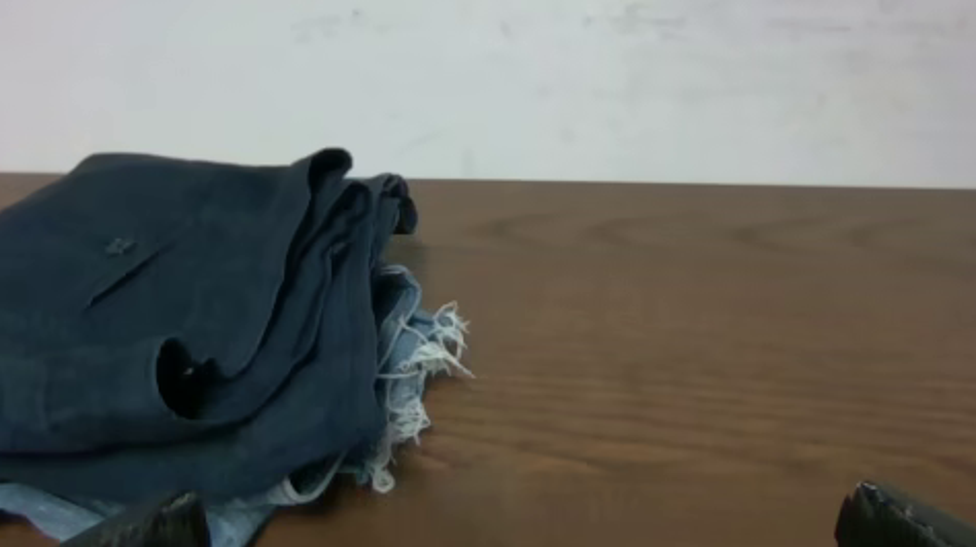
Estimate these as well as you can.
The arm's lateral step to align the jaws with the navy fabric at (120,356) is 5 in to the left.
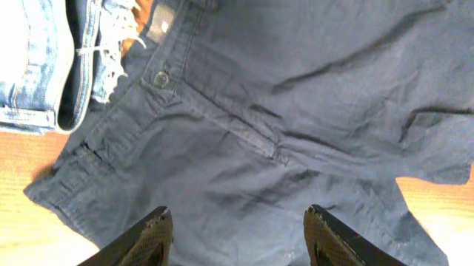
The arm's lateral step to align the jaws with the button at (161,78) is 3 in to the left.
